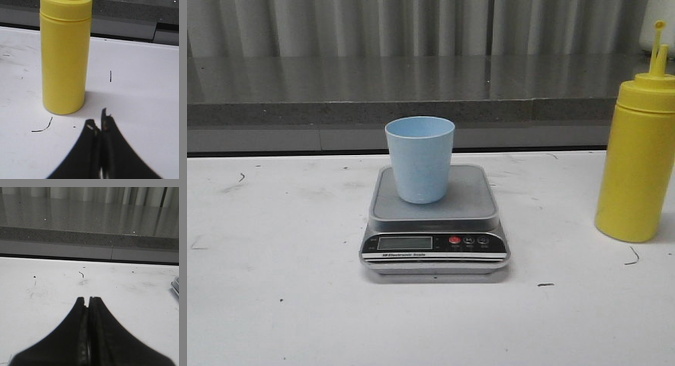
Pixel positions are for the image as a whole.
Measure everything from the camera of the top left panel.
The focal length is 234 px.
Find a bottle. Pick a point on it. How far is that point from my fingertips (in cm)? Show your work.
Where the fingertips would meet: pixel (101, 136), depth ≈ 11.7 cm
Bottle: pixel (64, 51), depth ≈ 27.9 cm
Ahead = object depth − fingertip depth = 27.9 − 11.7 = 16.2 cm
Right of the fingertips ≈ -4.0 cm
Down from the fingertips ≈ -5.6 cm
Distance = √(ahead² + right² + down²) = √(16.2² + (-4.0)² + (-5.6)²) = 17.6 cm
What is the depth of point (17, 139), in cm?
29.7
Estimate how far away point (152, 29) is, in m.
0.56
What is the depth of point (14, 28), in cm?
57.0
